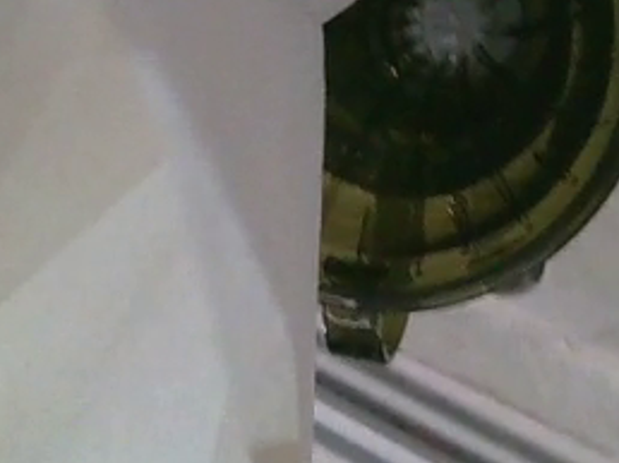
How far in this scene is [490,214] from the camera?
0.634 ft

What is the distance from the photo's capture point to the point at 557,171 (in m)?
0.18

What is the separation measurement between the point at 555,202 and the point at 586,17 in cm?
3.5

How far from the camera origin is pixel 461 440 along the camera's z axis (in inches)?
14.92

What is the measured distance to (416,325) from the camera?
37.4 centimetres

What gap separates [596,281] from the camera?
34.5 cm

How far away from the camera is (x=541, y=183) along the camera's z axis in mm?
184

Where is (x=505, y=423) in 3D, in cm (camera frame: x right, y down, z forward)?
(7.5, 7.4, 37.0)

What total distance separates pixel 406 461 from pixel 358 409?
28 millimetres

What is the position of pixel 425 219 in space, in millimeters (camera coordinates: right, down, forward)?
(25, -3, 207)

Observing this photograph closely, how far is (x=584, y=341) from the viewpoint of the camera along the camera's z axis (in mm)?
352

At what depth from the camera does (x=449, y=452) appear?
382 mm

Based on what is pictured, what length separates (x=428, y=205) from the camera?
0.21 metres

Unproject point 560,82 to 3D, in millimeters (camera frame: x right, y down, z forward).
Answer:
(51, -30, 192)
